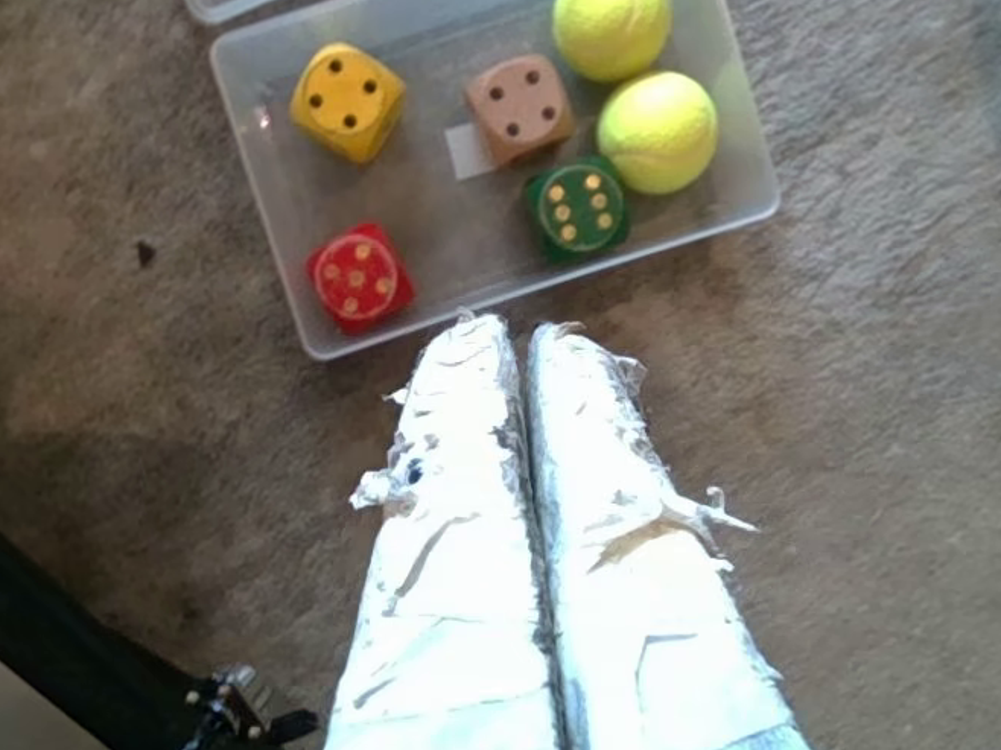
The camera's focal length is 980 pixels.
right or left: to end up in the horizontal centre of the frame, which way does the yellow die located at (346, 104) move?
right
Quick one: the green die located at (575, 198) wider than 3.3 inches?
no
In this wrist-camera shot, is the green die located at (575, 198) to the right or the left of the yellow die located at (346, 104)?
right
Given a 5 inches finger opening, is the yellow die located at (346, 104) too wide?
no
